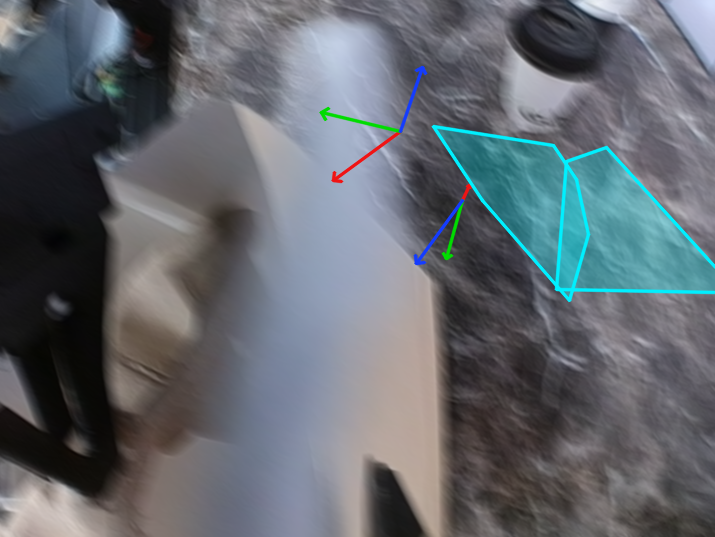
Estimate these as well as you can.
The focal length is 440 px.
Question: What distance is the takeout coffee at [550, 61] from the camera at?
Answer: 0.319 m

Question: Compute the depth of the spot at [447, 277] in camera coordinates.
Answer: 0.390 m

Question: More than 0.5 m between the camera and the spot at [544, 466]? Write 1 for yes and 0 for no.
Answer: 0

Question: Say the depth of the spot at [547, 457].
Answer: 0.338 m

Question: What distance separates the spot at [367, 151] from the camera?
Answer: 0.431 m

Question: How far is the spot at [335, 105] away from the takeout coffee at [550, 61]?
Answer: 0.227 m

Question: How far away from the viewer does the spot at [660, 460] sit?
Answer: 0.324 m

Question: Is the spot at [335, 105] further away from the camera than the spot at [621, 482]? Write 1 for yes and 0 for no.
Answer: 1

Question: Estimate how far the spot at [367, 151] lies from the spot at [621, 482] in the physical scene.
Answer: 0.401 m

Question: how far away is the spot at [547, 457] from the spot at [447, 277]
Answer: 0.185 m

